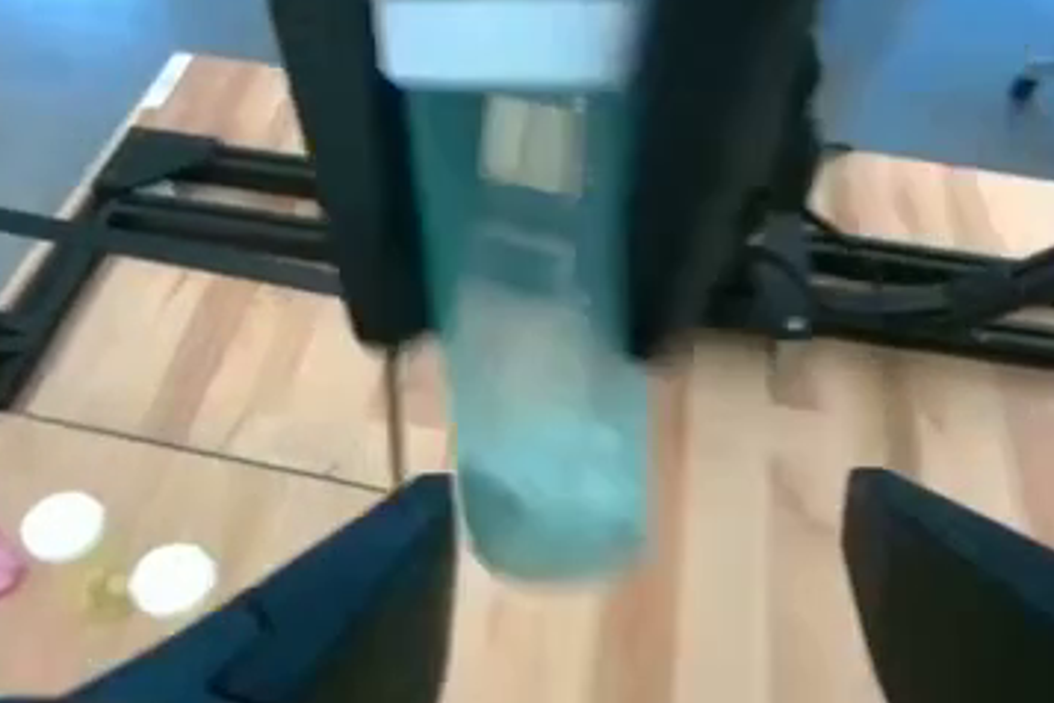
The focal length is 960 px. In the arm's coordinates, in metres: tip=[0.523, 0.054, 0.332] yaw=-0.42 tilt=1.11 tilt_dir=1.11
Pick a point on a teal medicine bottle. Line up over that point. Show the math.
Teal medicine bottle: at (538, 370)
Going straight down, the gripper lands at: (650, 516)
Offset right in the image ≈ -0.014 m
Offset up in the image ≈ 0.001 m
Image right, in the arm's axes = (cos(yaw), sin(yaw)) = (cos(-0.42), sin(-0.42)) = (0.913, -0.408)
Image up, in the arm's axes = (-sin(yaw), cos(yaw)) = (0.408, 0.913)
Move = offset right × image right + offset up × image up = -0.014 × (0.913, -0.408) + 0.001 × (0.408, 0.913) = (-0.012, 0.007) m
New position = tip + move = (0.523, 0.054) + (-0.012, 0.007) = (0.511, 0.061) m
Distance to move = √((-0.012)² + 0.007²) = 0.014 m
Lined up already (within 0.02 m)? 0.014 < 0.02, so yes
